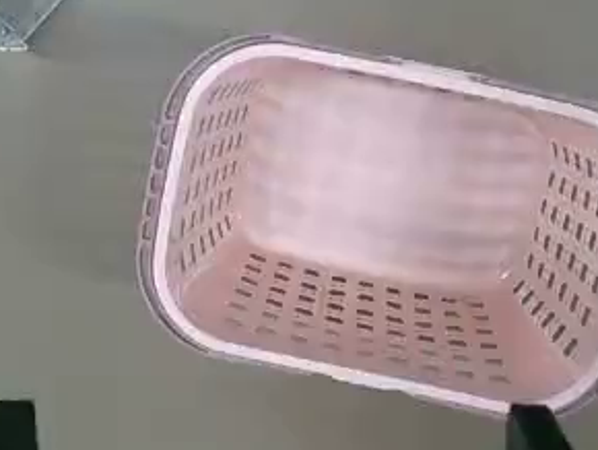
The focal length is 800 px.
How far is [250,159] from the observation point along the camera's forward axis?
25.11 inches

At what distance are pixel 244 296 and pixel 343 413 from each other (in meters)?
0.183

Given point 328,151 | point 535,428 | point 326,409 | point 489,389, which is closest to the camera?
point 535,428

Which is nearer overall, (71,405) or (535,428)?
(535,428)

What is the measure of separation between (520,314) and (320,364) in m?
0.179

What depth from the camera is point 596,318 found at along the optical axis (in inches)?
19.64

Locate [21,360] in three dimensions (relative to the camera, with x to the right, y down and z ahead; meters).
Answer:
(-0.237, 0.114, 0.703)

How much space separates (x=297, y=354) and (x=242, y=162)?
18.2 centimetres

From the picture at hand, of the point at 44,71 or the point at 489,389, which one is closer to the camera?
the point at 489,389

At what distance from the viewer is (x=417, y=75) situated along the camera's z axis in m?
0.457

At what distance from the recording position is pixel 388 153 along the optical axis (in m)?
0.633

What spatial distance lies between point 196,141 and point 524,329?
0.270 m

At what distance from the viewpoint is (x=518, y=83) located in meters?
0.618

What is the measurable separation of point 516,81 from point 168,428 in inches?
16.28

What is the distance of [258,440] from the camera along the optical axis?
70.7 cm

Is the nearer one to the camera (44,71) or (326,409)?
(44,71)

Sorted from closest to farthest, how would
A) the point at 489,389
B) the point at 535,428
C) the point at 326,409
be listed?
the point at 535,428 < the point at 489,389 < the point at 326,409

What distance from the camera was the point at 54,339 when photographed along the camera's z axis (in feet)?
2.285

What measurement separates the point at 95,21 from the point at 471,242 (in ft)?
1.143

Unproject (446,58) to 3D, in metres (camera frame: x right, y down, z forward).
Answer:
(0.116, -0.131, 0.618)

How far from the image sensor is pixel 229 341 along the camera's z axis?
0.505 m

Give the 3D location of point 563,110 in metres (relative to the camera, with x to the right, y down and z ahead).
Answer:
(0.152, -0.066, 0.452)

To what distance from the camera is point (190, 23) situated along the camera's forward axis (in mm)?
624
